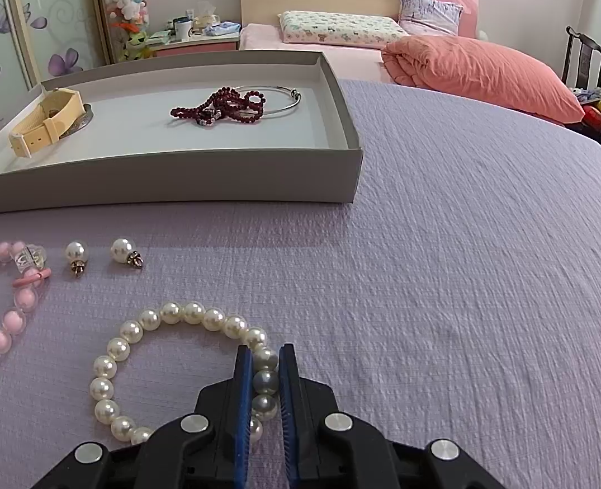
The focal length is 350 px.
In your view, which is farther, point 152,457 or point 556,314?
point 556,314

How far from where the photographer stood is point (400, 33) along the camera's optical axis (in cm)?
147.4

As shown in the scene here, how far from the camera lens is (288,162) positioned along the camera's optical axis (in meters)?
0.167

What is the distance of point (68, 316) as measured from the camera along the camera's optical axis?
5.09 inches

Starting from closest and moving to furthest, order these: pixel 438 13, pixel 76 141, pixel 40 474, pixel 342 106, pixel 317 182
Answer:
pixel 40 474
pixel 317 182
pixel 342 106
pixel 76 141
pixel 438 13

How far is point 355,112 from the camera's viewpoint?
0.924 ft

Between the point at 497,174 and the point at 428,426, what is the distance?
206 mm

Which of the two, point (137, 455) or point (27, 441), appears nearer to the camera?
point (137, 455)

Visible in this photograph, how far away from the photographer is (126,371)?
11.6cm

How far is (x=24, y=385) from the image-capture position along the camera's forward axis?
103 millimetres

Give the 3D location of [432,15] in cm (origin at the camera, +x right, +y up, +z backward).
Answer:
(80.9, 135.2, -160.2)

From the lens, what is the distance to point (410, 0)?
1560 mm

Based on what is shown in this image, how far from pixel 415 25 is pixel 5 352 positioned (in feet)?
7.103

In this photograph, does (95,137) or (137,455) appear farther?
(95,137)

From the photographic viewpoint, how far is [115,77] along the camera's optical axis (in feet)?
0.989

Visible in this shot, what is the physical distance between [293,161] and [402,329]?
9.4 centimetres

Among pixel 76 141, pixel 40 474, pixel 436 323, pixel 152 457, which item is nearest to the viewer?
pixel 152 457

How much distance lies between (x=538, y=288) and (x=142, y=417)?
20.4 centimetres

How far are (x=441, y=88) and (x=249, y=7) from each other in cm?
133.2

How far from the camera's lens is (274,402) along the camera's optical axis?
0.111 metres

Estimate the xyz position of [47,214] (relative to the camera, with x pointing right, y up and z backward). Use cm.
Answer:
(-16.0, 2.3, -17.6)

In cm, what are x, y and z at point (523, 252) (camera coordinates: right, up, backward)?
(13.7, -0.2, -17.9)

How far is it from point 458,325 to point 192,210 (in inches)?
5.79
